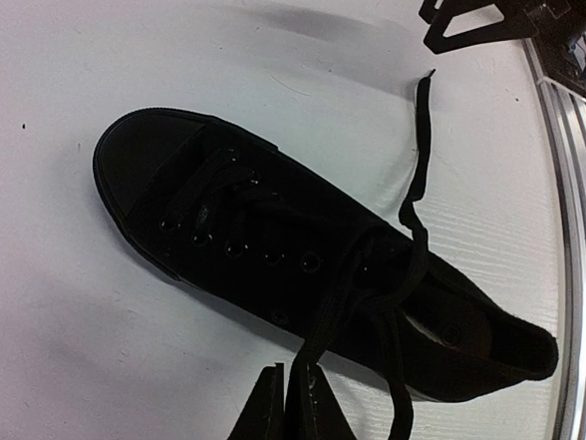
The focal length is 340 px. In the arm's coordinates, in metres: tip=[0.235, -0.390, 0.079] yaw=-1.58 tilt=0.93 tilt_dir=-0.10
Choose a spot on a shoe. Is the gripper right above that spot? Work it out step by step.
Shoe: pixel (229, 216)
Spot straight below the gripper: (296, 376)
Error right in the picture ≈ -0.026 m
Error up in the picture ≈ 0.065 m
Picture right, in the arm's axes = (cos(yaw), sin(yaw)) = (cos(-1.58), sin(-1.58)) = (-0.009, -1.000)
Picture up, in the arm's axes = (-sin(yaw), cos(yaw)) = (1.000, -0.009)
Move = error right * picture right + error up * picture up = -0.026 * (-0.009, -1.000) + 0.065 * (1.000, -0.009) = (0.065, 0.025) m
Goal = tip + move = (0.235, -0.390) + (0.065, 0.025) = (0.300, -0.365) m
Length of the move = sqrt(0.065^2 + 0.025^2) = 0.070 m
Lined up (within 0.02 m)? 0.070 >= 0.02, so no
